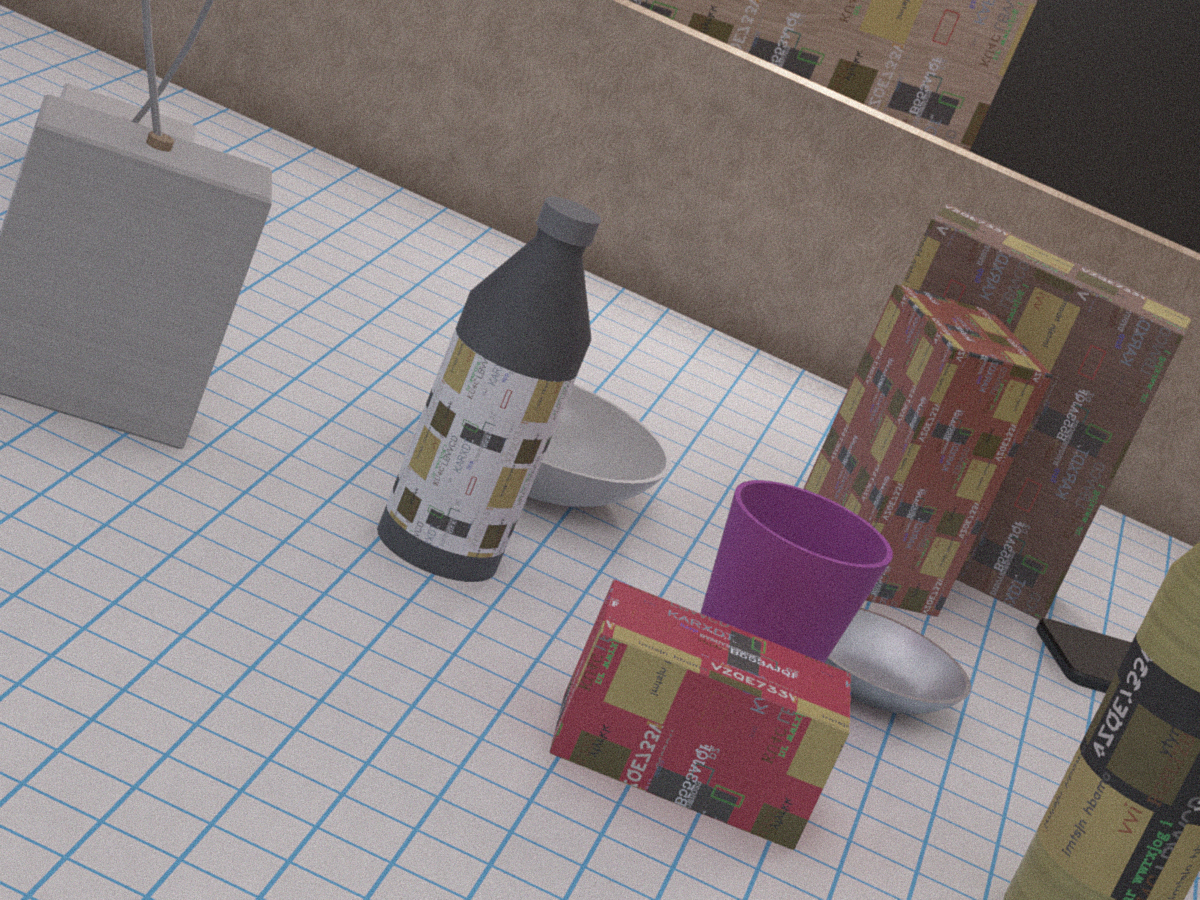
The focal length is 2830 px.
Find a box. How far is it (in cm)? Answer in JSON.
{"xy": [929, 437], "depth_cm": 161.4}
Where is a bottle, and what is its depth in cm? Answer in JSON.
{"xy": [495, 404], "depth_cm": 142.4}
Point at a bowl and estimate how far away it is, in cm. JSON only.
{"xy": [897, 667], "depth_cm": 156.6}
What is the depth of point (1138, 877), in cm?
131.4
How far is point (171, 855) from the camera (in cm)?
112.3
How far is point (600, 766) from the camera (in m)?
1.32
